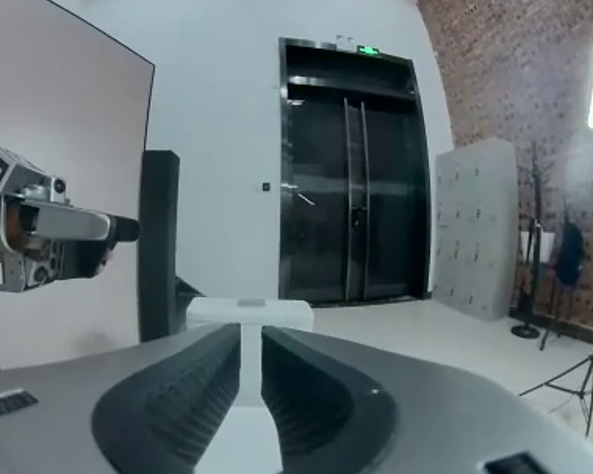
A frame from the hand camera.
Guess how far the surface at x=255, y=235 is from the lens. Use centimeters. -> 251
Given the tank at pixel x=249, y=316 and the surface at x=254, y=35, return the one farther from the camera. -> surface at x=254, y=35
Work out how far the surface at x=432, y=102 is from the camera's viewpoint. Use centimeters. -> 290
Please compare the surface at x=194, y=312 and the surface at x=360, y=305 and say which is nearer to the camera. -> surface at x=194, y=312
